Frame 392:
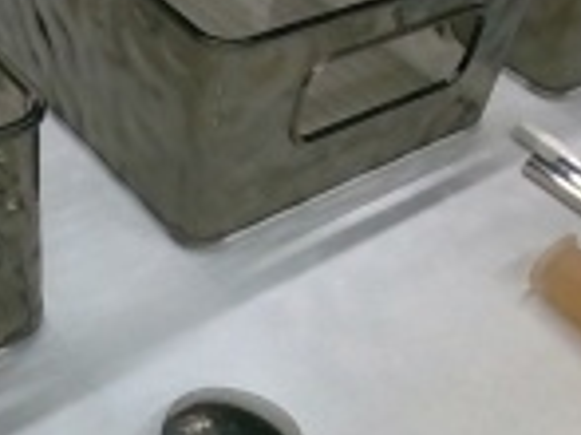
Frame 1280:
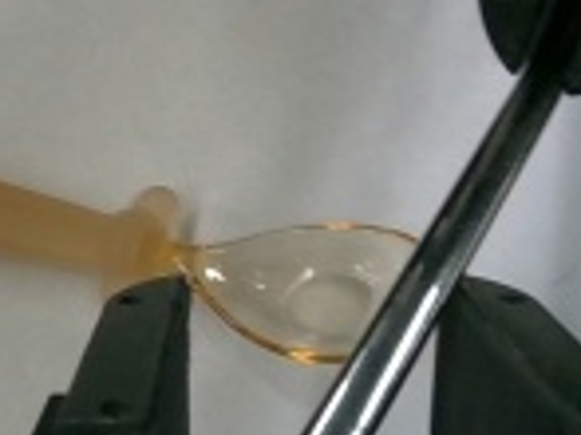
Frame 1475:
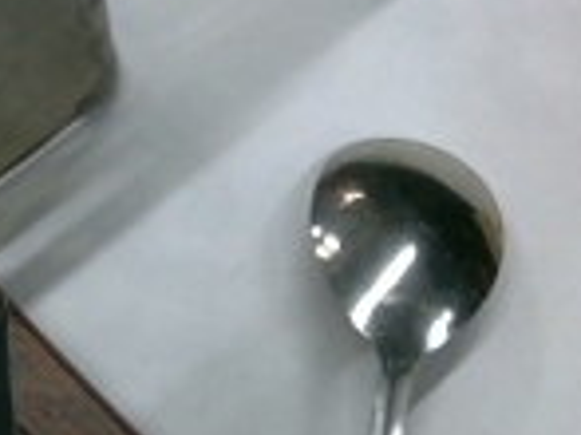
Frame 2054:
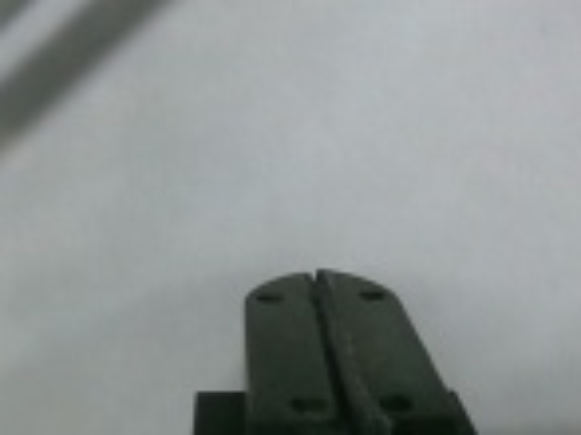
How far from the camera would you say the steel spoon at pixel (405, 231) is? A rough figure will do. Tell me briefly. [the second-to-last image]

The steel spoon at pixel (405, 231) sits about 17 centimeters away.

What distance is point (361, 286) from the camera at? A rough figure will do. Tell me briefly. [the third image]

About 16 centimeters from the camera.

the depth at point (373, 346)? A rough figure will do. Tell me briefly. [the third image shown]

Maybe 16 centimeters.

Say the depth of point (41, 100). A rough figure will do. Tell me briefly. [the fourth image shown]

Its depth is about 12 centimeters.

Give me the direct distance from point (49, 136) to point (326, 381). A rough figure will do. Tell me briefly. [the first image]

About 14 centimeters apart.

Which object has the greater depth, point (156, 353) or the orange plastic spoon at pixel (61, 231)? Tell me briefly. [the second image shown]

It would be the orange plastic spoon at pixel (61, 231).

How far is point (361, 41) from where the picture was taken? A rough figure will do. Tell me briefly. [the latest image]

I'd say 12 centimeters.

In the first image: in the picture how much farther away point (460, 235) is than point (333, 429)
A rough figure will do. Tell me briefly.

The gap is 7 centimeters.

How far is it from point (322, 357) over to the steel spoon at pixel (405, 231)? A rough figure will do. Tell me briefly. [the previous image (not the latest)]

I'd say 3 centimeters.

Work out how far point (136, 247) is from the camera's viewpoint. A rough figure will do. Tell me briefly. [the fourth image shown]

11 centimeters from the camera.

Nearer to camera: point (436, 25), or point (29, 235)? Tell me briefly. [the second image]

It's point (29, 235).

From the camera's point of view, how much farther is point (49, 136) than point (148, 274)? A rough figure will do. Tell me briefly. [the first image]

It's 4 centimeters farther away.

